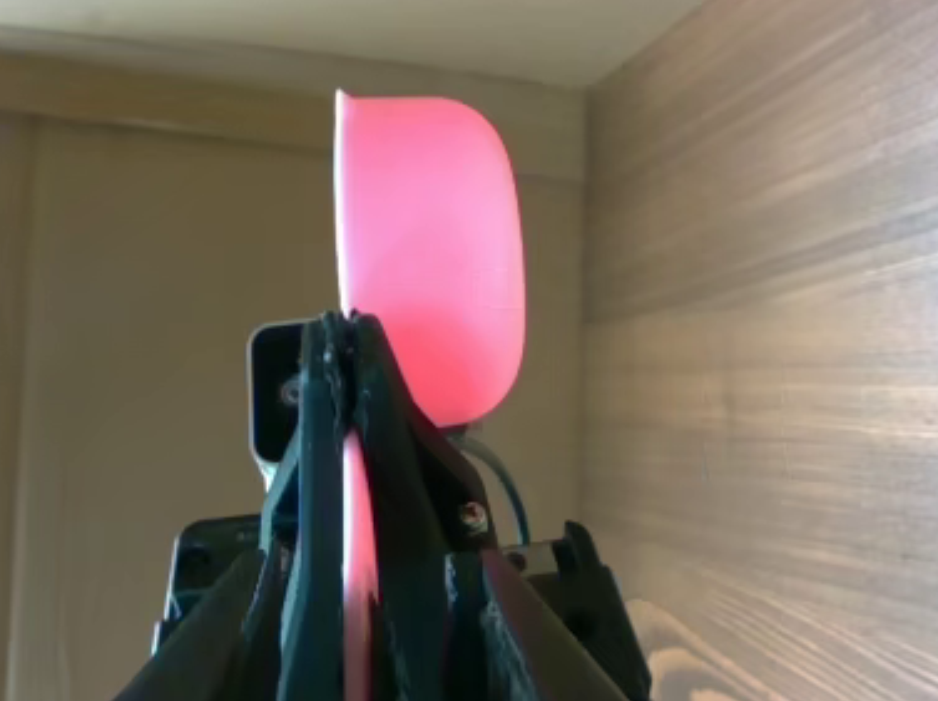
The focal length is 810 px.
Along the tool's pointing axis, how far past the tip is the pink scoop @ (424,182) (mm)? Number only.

69

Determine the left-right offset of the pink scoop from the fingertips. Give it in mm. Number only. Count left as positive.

-9

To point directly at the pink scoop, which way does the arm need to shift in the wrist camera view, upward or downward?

up

